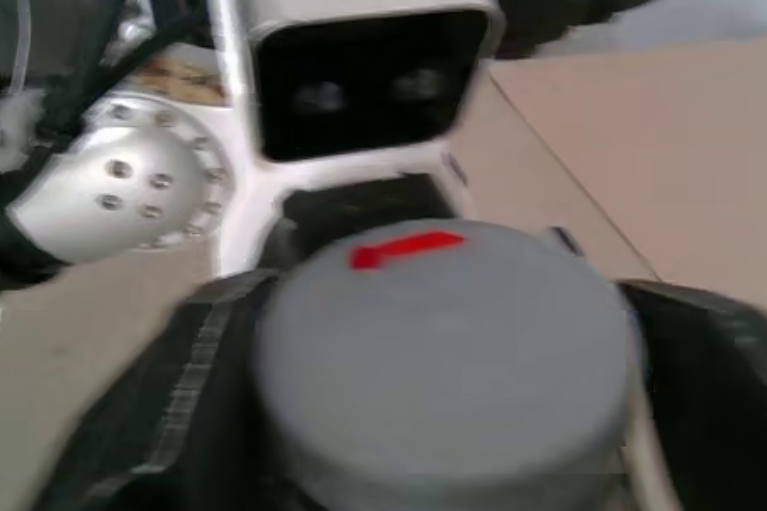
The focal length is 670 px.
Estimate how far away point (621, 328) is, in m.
0.080
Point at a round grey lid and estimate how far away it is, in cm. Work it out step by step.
Location: (445, 377)
Edges: (257, 378), (627, 378)
Apparent span = 627 − 257 = 370 px
Actual span ≈ 4.1 cm
Depth = focal length × actual span / apparent span = 670 × 4.1 / 370 = 7.4 cm
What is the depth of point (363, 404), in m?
0.071
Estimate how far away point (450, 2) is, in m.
0.106
